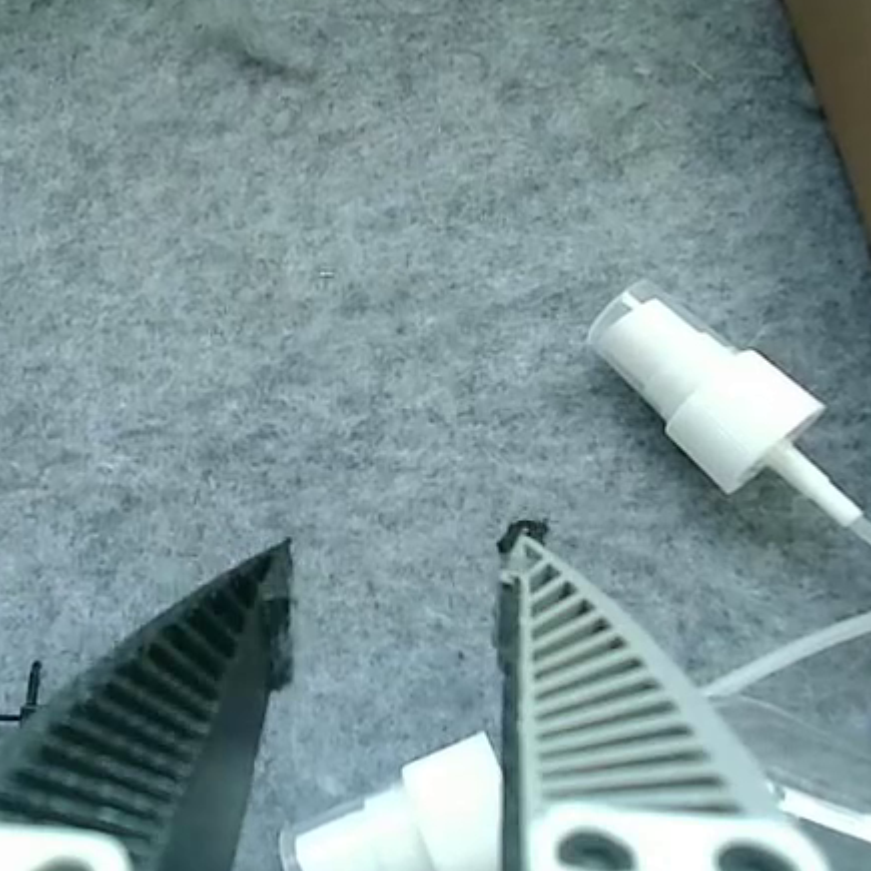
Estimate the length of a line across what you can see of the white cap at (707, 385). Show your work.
Real size ≈ 5.8 cm
Edges: (618, 299), (850, 522)
Size in the image = √((850 - 618)² + (522 - 299)²) = 322 px
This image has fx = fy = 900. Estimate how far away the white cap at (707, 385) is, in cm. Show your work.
Distance from the camera = focal length × real size / size in the image = 900 × 5.8 / 322 = 16.2 cm
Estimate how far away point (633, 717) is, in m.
0.09
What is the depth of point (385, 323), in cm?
20.4
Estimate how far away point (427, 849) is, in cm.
15.0
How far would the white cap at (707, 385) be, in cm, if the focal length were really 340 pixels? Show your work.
Distance from the camera = focal length × real size / size in the image = 340 × 5.8 / 322 = 6.1 cm
